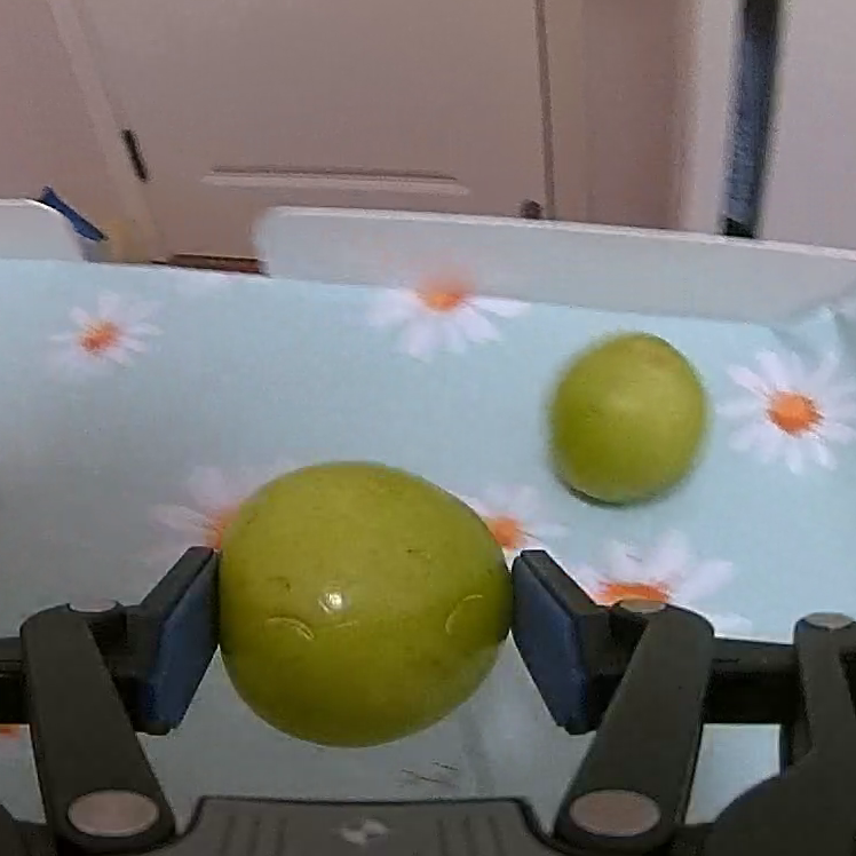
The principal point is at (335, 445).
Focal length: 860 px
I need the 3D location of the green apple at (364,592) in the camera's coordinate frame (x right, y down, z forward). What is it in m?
(0.001, 0.034, 0.122)

